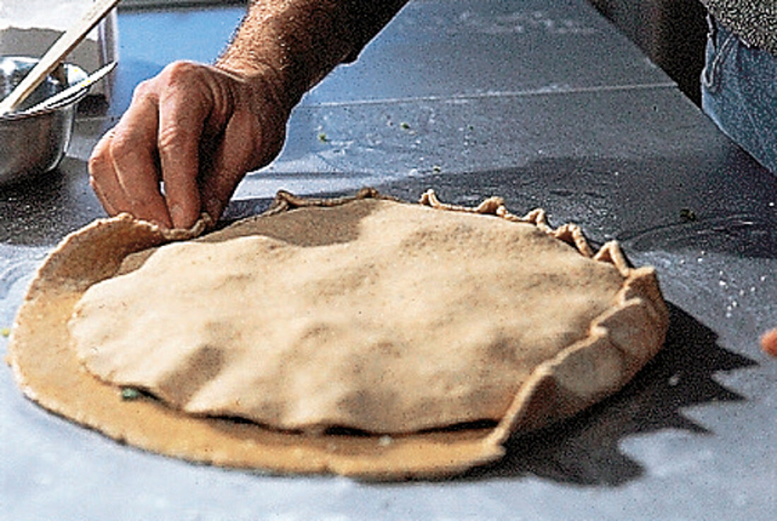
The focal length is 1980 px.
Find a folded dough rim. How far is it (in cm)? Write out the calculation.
Pixel: (301, 450)
Edges: (7, 357), (636, 371)
Apparent size = √((636 - 7)² + (371 - 357)²) = 629 px
Physical size ≈ 35.0 cm
Distance from the camera = focal length × physical size / apparent size = 1980 × 35.0 / 629 = 110.2 cm
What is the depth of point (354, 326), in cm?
112.0
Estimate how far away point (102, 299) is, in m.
1.175
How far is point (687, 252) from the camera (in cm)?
131.3
